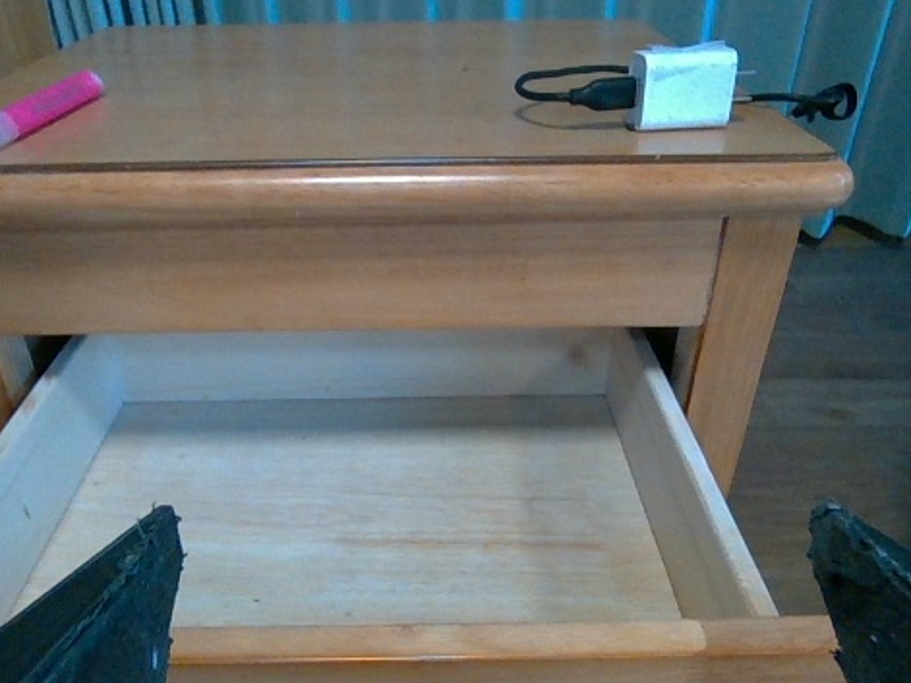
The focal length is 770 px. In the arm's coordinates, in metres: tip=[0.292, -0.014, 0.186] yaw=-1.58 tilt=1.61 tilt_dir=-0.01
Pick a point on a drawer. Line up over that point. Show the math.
Drawer: pixel (469, 556)
Spot straight below the gripper: below the image
Gap right in the image ≈ 0.009 m
Gap up in the image ≈ 0.235 m
Image right, in the arm's axes = (cos(yaw), sin(yaw)) = (cos(-1.58), sin(-1.58)) = (-0.009, -1.000)
Image up, in the arm's axes = (-sin(yaw), cos(yaw)) = (1.000, -0.009)
Move = gap right × image right + gap up × image up = 0.009 × (-0.009, -1.000) + 0.235 × (1.000, -0.009) = (0.235, -0.011) m
Goal = tip + move = (0.292, -0.014) + (0.235, -0.011) = (0.527, -0.025) m
Distance to move = √(0.235² + (-0.011)²) = 0.235 m
Lined up before moving (within 0.02 m)? 0.235 ≥ 0.02, so no
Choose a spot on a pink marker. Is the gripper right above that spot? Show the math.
Pink marker: pixel (29, 113)
Spot straight below the gripper: below the image
Gap right in the image ≈ -0.212 m
Gap up in the image ≈ 0.325 m
Image right, in the arm's axes = (cos(yaw), sin(yaw)) = (cos(-1.58), sin(-1.58)) = (-0.009, -1.000)
Image up, in the arm's axes = (-sin(yaw), cos(yaw)) = (1.000, -0.009)
Move = gap right × image right + gap up × image up = -0.212 × (-0.009, -1.000) + 0.325 × (1.000, -0.009) = (0.327, 0.209) m
Goal = tip + move = (0.292, -0.014) + (0.327, 0.209) = (0.619, 0.195) m
Distance to move = √(0.327² + 0.209²) = 0.388 m
Lined up (within 0.02 m)? 0.388 ≥ 0.02, so no
